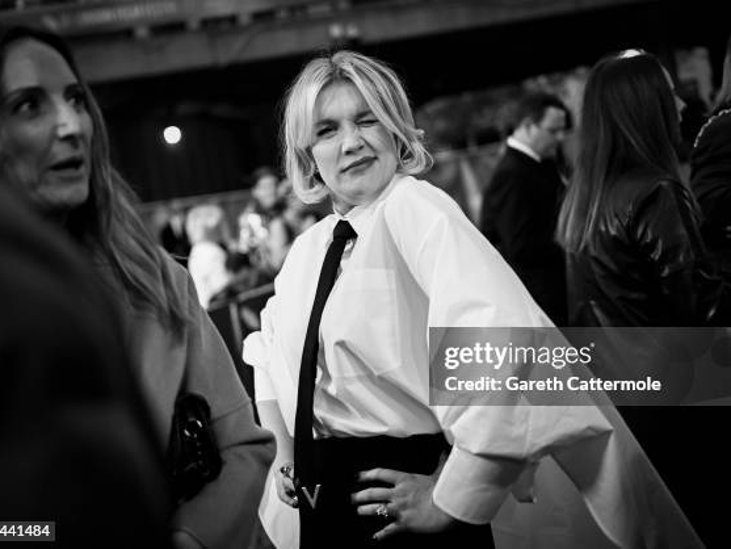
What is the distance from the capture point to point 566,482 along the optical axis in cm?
183

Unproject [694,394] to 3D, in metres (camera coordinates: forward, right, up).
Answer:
(2.12, 0.81, -0.29)

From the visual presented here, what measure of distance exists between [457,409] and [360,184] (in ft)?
1.68

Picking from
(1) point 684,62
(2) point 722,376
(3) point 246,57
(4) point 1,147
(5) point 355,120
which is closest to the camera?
(4) point 1,147

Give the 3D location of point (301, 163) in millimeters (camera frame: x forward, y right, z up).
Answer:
(1866, -140, 241)

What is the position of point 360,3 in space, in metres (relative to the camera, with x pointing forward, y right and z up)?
(12.66, -0.08, 3.99)

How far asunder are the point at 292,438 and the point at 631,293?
96 cm

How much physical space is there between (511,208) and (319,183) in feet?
8.17

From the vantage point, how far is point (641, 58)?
227 cm

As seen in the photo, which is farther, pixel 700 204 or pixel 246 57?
pixel 246 57

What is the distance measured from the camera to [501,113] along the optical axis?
1265cm

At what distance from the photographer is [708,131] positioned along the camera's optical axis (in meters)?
2.41

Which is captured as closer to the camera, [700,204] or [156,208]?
[700,204]

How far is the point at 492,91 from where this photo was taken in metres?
13.0

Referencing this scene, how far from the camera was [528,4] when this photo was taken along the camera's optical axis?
487 inches

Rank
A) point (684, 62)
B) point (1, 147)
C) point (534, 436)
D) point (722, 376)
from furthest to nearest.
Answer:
point (684, 62)
point (722, 376)
point (534, 436)
point (1, 147)

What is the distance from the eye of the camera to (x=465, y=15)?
12499 millimetres

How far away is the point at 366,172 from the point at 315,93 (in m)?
0.19

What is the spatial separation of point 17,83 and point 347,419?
2.53 feet

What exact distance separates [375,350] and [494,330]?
0.23m

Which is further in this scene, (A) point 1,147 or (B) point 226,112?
(B) point 226,112

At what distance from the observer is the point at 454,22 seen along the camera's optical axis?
12.6 m

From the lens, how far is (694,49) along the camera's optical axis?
417cm
